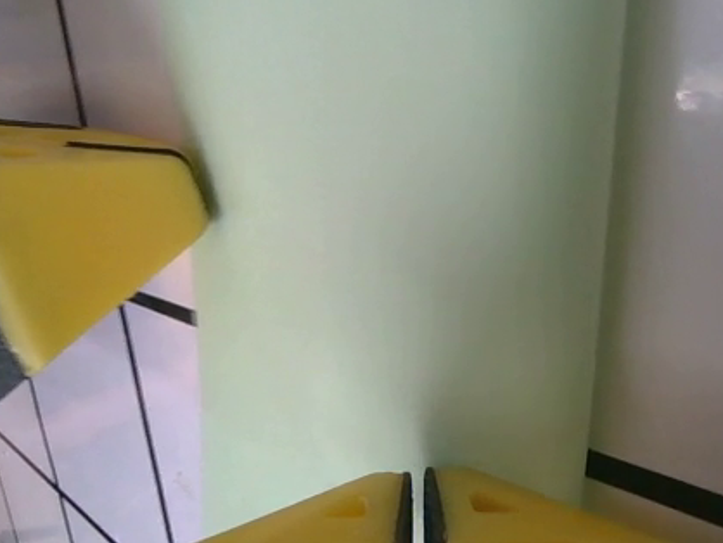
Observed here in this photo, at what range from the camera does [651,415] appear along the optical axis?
7.4 centimetres

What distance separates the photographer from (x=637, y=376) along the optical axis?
74mm

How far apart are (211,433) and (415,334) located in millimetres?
81

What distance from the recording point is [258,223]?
0.386 ft

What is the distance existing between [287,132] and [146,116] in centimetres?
5.0

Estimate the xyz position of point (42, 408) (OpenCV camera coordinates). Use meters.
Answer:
(-0.118, 0.051, 0.262)

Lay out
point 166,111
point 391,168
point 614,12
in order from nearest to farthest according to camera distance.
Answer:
point 614,12 → point 391,168 → point 166,111

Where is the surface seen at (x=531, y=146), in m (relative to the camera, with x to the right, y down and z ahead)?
(0.019, -0.014, 0.074)

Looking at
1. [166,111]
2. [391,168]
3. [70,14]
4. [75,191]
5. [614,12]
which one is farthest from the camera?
[70,14]

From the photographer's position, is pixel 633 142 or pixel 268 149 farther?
pixel 268 149

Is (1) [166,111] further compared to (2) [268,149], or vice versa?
(1) [166,111]

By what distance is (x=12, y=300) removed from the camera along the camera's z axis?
106 mm

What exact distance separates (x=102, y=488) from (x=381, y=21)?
0.658ft

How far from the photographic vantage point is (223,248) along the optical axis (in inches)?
5.12

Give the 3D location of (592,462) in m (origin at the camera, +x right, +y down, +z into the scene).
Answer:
(0.028, 0.023, 0.082)

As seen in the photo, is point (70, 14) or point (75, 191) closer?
point (75, 191)

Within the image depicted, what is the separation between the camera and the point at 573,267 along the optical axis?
7.4 cm

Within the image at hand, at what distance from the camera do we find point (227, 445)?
0.15 meters

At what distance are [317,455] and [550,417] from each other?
0.06m

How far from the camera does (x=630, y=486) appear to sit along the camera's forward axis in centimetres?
7.9

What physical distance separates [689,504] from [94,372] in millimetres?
176

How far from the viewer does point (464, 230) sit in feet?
0.28
